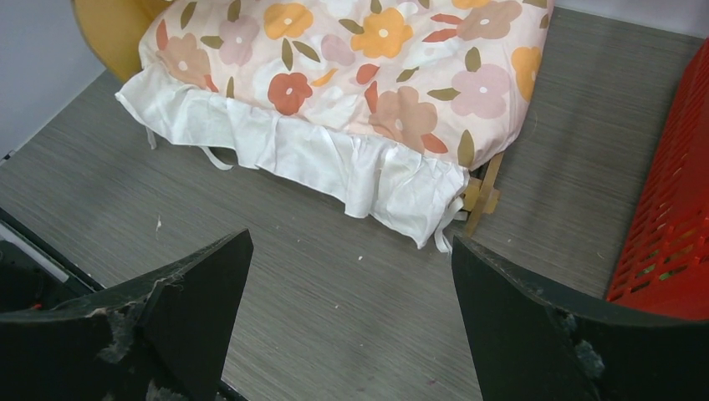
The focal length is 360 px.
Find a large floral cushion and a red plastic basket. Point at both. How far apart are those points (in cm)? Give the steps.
Large floral cushion: at (410, 71), depth ~ 37.2 cm
Red plastic basket: at (660, 276), depth ~ 26.7 cm
Offset in the image plane ~ 25.6 cm
Depth offset = 37.2 - 26.7 = 10.5 cm
Straight-line distance = sqrt(offset in the image plane**2 + depth offset**2) = sqrt(25.6**2 + 10.5**2) = 27.7 cm
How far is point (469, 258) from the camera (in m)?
0.13
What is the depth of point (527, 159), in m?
0.46
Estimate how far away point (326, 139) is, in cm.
38.4
